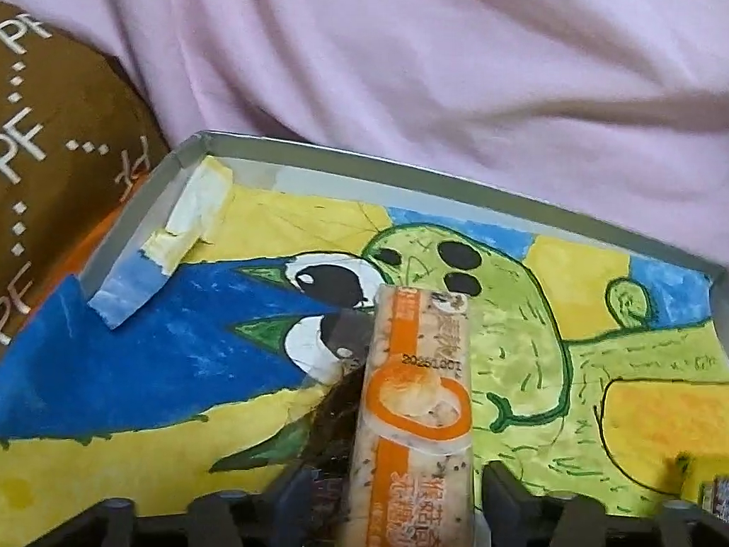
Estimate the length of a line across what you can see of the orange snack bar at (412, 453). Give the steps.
Real size ≈ 3.5 cm
Edges: (353, 450), (472, 457)
Apparent size = √((472 - 353)² + (457 - 450)²) = 119 px
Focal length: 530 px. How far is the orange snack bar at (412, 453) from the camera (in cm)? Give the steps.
Depth = focal length × real size / apparent size = 530 × 3.5 / 119 = 15.6 cm
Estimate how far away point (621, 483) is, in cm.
20.9
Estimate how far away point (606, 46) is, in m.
0.25
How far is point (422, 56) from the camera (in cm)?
26.3
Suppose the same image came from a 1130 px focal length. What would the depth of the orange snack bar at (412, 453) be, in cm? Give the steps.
Depth = focal length × real size / apparent size = 1130 × 3.5 / 119 = 33.2 cm
